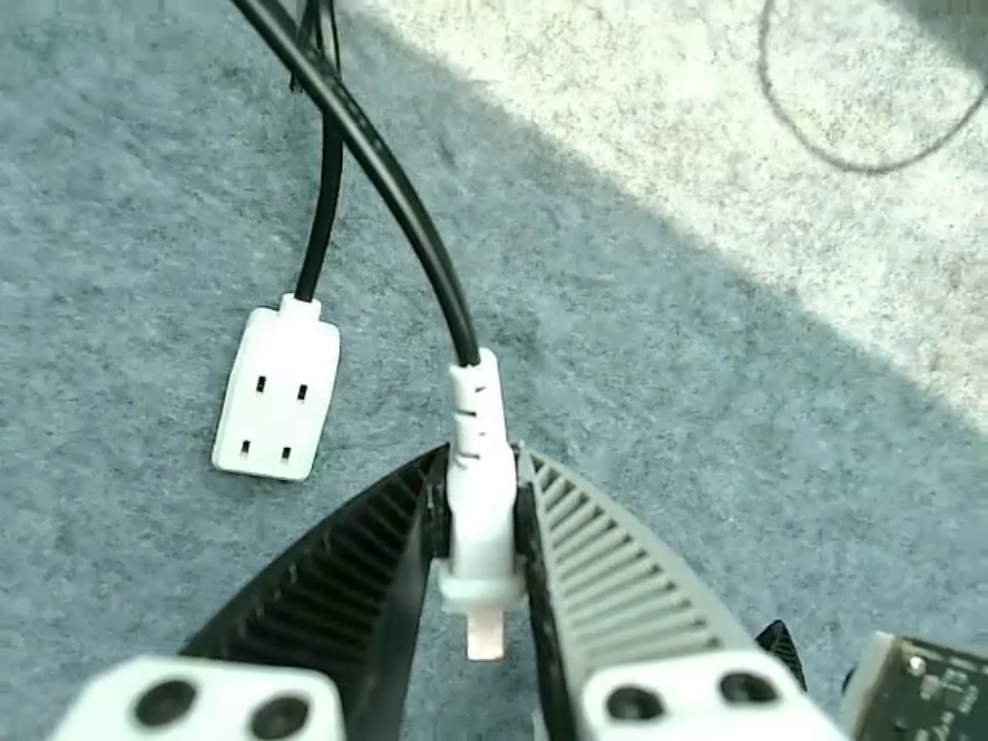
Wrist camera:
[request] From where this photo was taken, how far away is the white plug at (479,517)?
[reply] about 11.7 centimetres
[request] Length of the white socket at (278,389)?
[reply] about 5.5 centimetres
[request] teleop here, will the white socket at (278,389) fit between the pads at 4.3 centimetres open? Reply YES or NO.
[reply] YES
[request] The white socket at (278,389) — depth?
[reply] about 20.7 centimetres
